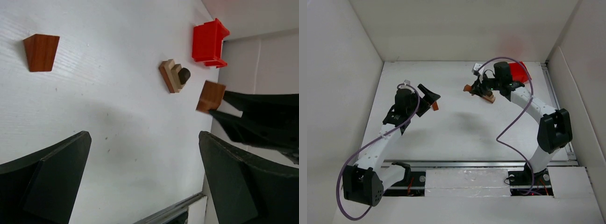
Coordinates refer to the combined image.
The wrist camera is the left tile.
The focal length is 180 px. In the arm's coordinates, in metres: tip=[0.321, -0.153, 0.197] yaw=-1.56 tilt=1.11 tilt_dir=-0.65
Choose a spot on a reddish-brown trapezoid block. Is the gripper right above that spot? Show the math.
Reddish-brown trapezoid block: pixel (41, 52)
Spot straight below the gripper: (48, 118)
Gap right in the picture ≈ -0.013 m
Gap up in the picture ≈ 0.087 m
Picture right, in the arm's axes = (cos(yaw), sin(yaw)) = (cos(-1.56), sin(-1.56)) = (0.011, -1.000)
Picture up, in the arm's axes = (-sin(yaw), cos(yaw)) = (1.000, 0.011)
Move = gap right × picture right + gap up × picture up = -0.013 × (0.011, -1.000) + 0.087 × (1.000, 0.011) = (0.087, 0.014) m
Goal = tip + move = (0.321, -0.153) + (0.087, 0.014) = (0.408, -0.139) m
Distance to move = √(0.087² + 0.014²) = 0.088 m
Lined up (within 0.02 m)? 0.088 ≥ 0.02, so no
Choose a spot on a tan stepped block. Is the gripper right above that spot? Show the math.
Tan stepped block: pixel (170, 77)
Spot straight below the gripper: (48, 118)
Gap right in the picture ≈ 0.294 m
Gap up in the picture ≈ 0.078 m
Picture right, in the arm's axes = (cos(yaw), sin(yaw)) = (cos(-1.56), sin(-1.56)) = (0.011, -1.000)
Picture up, in the arm's axes = (-sin(yaw), cos(yaw)) = (1.000, 0.011)
Move = gap right × picture right + gap up × picture up = 0.294 × (0.011, -1.000) + 0.078 × (1.000, 0.011) = (0.081, -0.293) m
Goal = tip + move = (0.321, -0.153) + (0.081, -0.293) = (0.402, -0.446) m
Distance to move = √(0.081² + (-0.293)²) = 0.304 m
Lined up (within 0.02 m)? 0.304 ≥ 0.02, so no
